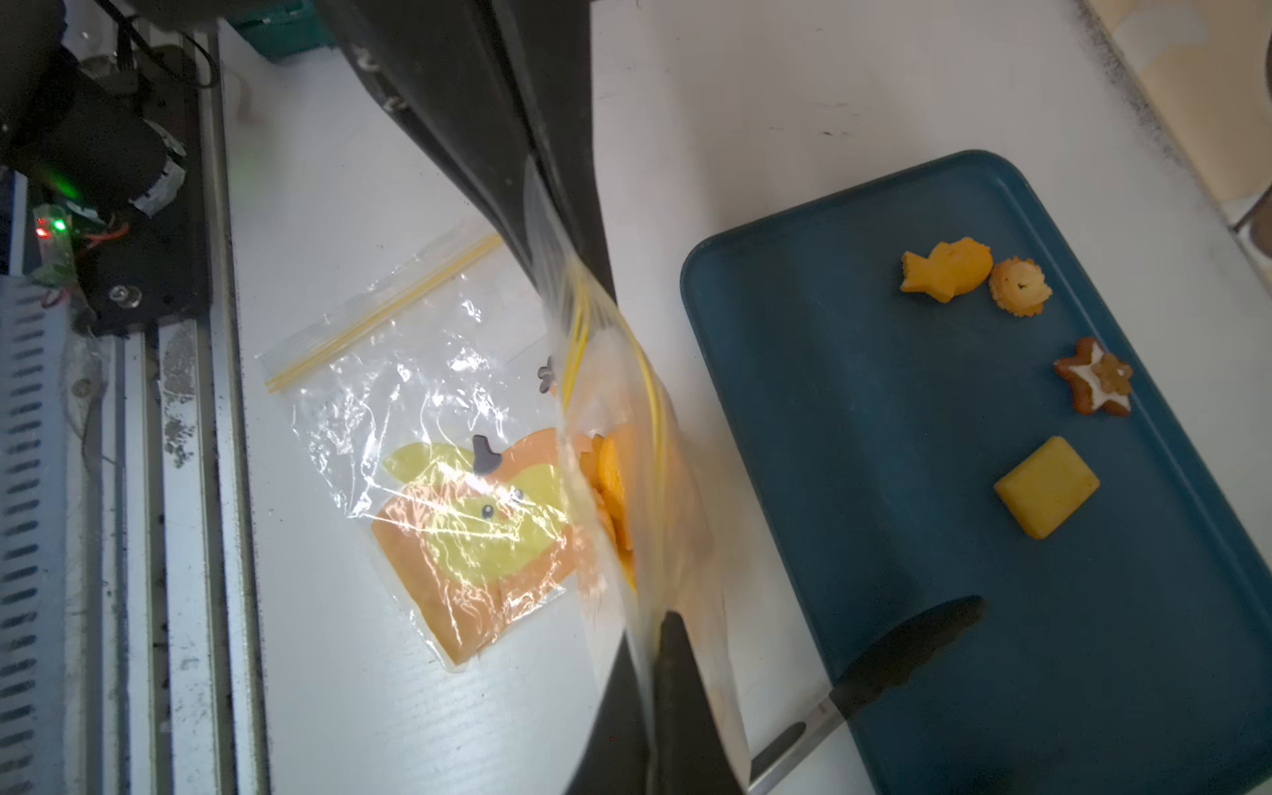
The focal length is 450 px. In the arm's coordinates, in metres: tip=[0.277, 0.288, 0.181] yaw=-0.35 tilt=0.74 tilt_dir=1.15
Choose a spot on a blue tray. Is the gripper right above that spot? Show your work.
Blue tray: at (890, 399)
Spot straight below the gripper: (625, 569)
Gap right in the image ≈ 0.167 m
Gap up in the image ≈ 0.097 m
Image right, in the arm's axes = (cos(yaw), sin(yaw)) = (cos(-0.35), sin(-0.35)) = (0.939, -0.343)
Image up, in the arm's axes = (-sin(yaw), cos(yaw)) = (0.343, 0.939)
Move = gap right * image right + gap up * image up = 0.167 * (0.939, -0.343) + 0.097 * (0.343, 0.939) = (0.190, 0.034) m
Target = tip + move = (0.277, 0.288) + (0.190, 0.034) = (0.467, 0.322) m
Distance to move = sqrt(0.190^2 + 0.034^2) = 0.193 m
Lined up (within 0.02 m)? 0.193 >= 0.02, so no
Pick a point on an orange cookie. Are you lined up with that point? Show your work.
Orange cookie: at (1017, 285)
Spot straight below the gripper: (625, 569)
Gap right in the image ≈ 0.262 m
Gap up in the image ≈ 0.172 m
Image right, in the arm's axes = (cos(yaw), sin(yaw)) = (cos(-0.35), sin(-0.35)) = (0.939, -0.343)
Image up, in the arm's axes = (-sin(yaw), cos(yaw)) = (0.343, 0.939)
Move = gap right * image right + gap up * image up = 0.262 * (0.939, -0.343) + 0.172 * (0.343, 0.939) = (0.305, 0.072) m
Target = tip + move = (0.277, 0.288) + (0.305, 0.072) = (0.582, 0.360) m
Distance to move = sqrt(0.305^2 + 0.072^2) = 0.313 m
Lined up (within 0.02 m)? 0.313 >= 0.02, so no
